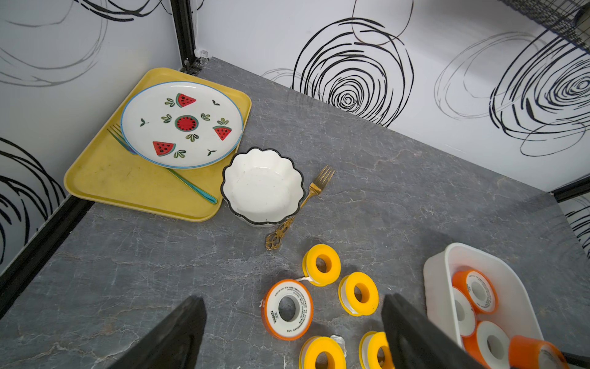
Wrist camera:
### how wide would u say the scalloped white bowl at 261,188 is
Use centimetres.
about 14.0 cm

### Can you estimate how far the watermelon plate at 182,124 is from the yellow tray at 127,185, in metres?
about 0.140 m

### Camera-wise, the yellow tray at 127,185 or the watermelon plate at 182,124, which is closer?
the yellow tray

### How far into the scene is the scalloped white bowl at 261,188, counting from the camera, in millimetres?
about 380 mm

